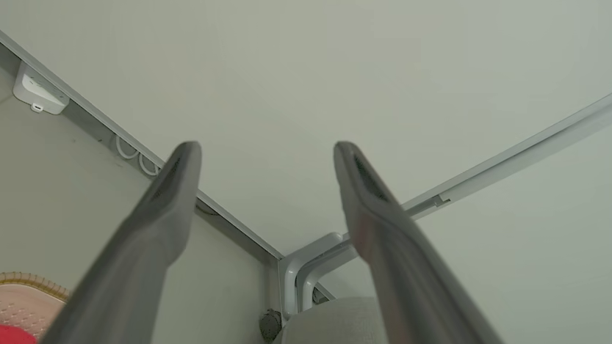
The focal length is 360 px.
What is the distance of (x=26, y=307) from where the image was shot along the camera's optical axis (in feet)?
1.276

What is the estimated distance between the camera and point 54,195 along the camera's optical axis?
0.592 meters

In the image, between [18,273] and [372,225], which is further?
[18,273]

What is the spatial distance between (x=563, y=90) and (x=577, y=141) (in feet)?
0.477

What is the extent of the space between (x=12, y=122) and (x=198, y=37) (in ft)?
1.181

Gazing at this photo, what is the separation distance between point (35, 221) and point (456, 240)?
0.920 m

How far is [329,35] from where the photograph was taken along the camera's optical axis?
1.976 ft

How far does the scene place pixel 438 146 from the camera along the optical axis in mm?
778

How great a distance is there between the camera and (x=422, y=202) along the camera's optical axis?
88.2 cm

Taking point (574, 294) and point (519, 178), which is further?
point (574, 294)

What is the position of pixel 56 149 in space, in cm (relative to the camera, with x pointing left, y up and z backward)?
(46.3, 4.0, -63.5)

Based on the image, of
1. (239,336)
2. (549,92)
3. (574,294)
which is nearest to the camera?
(549,92)

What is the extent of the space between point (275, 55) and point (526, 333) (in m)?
1.272

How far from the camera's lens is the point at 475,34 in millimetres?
623

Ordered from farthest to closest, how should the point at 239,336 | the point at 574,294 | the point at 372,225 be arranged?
the point at 574,294 > the point at 239,336 > the point at 372,225

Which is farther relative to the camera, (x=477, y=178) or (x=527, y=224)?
(x=527, y=224)

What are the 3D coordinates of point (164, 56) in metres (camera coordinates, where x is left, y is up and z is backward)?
(0.248, 0.202, -0.600)

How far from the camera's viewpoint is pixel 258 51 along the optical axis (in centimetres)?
61.0

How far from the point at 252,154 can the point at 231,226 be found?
12.06 inches

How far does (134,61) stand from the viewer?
601 millimetres

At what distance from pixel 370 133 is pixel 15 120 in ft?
2.167

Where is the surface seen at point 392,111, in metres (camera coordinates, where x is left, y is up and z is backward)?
(-0.168, 0.120, -0.711)

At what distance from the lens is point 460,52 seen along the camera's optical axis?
0.644m
